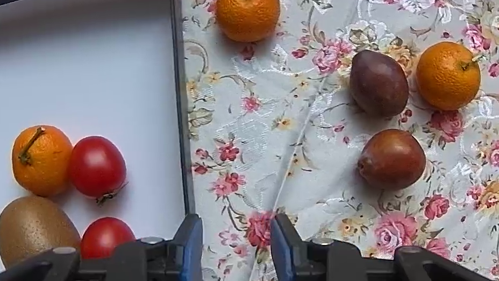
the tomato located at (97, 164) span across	4 centimetres
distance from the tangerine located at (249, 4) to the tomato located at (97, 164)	13 centimetres
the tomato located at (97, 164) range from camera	22 centimetres
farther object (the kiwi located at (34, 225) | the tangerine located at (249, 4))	the tangerine
